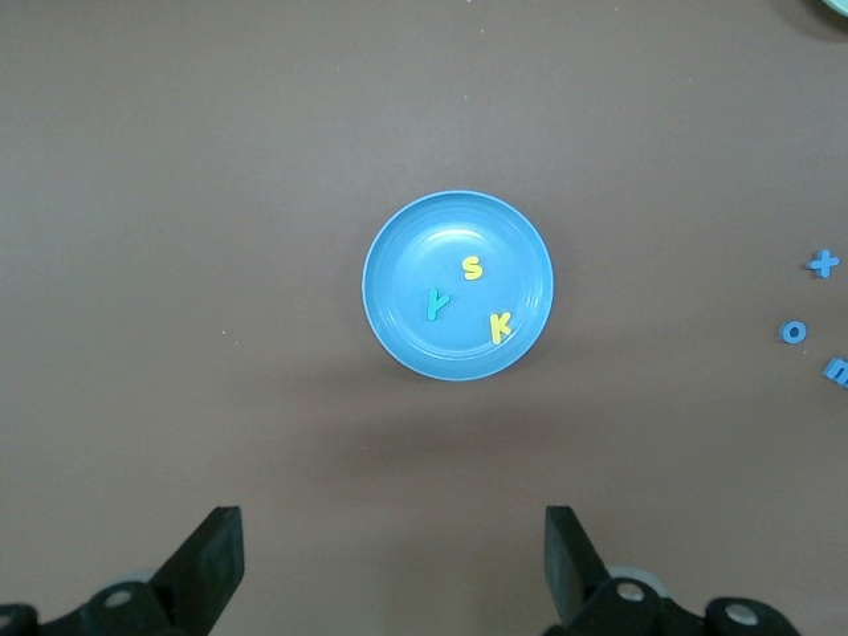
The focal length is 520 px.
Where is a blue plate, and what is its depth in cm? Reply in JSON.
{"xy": [457, 277], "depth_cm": 54.9}
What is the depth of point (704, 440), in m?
0.584
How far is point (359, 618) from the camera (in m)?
0.621
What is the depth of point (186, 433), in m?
0.583
